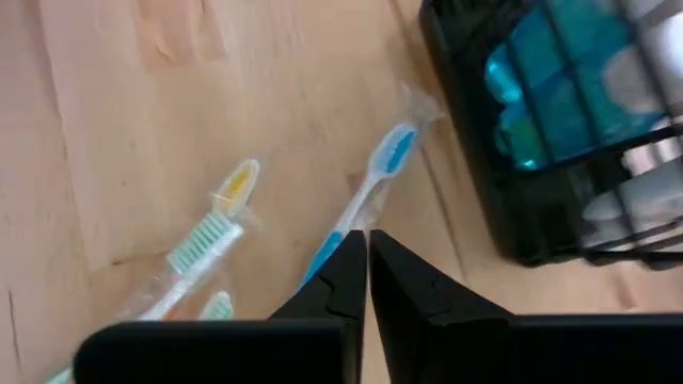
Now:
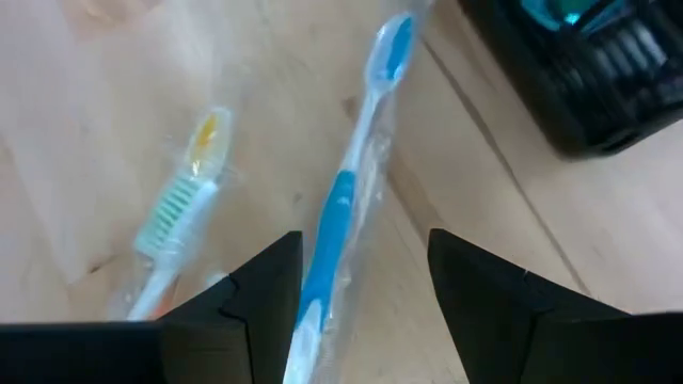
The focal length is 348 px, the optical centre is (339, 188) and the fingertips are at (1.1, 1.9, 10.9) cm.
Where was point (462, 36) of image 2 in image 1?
[449, 146]
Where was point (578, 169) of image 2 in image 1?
[508, 270]
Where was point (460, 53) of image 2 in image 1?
[446, 161]
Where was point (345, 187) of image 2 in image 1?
[334, 245]
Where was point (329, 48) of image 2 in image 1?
[346, 130]
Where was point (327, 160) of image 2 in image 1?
[324, 220]
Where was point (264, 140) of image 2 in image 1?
[280, 193]
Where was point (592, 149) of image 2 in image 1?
[519, 260]
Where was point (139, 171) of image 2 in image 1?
[175, 197]
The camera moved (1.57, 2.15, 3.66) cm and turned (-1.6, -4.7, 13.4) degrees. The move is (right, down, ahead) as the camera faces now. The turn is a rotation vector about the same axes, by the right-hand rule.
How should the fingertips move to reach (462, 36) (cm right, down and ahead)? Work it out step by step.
Match in image 1: (449, 146)
Lens distortion: small
Without the rotation = (449, 146) rotated by (1.6, 4.7, -13.4) degrees = (467, 106)
Shift in y = 106 - 36 = 70 px
Pixels from centre = 106 - 188 = -82 px
Depth = (focal length × move down - pixels from centre × move ahead) / shift = (348 × 2.15 - (-82) × 3.66) / 70 = (748.2 - (-300.12)) / 70 = 1048.32 / 70 = 15.0 cm
Right of the camera = (x - centre x) × depth / focal length = (462 - 339) × 15.0 / 348 = 5.3 cm
Down from the camera = (y - centre y) × depth / focal length = (36 - 188) × 15.0 / 348 = -6.6 cm
Offset = (right, down, depth) - fingertips = (5.3, -6.6, 15.0) - (1.1, 1.9, 10.9) = (4.2, -8.5, 4.1) cm
Between the fingers? no
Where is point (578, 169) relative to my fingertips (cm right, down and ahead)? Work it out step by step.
Match in image 1: (508, 270)
Lens distortion: small
Without the rotation = (508, 270) rotated by (1.6, 4.7, -13.4) degrees = (558, 217)
Shift in y = 217 - 169 = 48 px
Pixels from centre = 217 - 188 = 29 px
Depth = (focal length × move down - pixels from centre × move ahead) / shift = (348 × 2.15 - 29 × 3.66) / 48 = (748.2 - 106.14) / 48 = 642.06 / 48 = 13.4 cm
Right of the camera ≈ 9.4 cm
Down from the camera ≈ -0.8 cm
Offset = (right, down, depth) - fingertips = (9.4, -0.8, 13.4) - (1.1, 1.9, 10.9) = (8.3, -2.7, 2.5) cm
Between the fingers? no
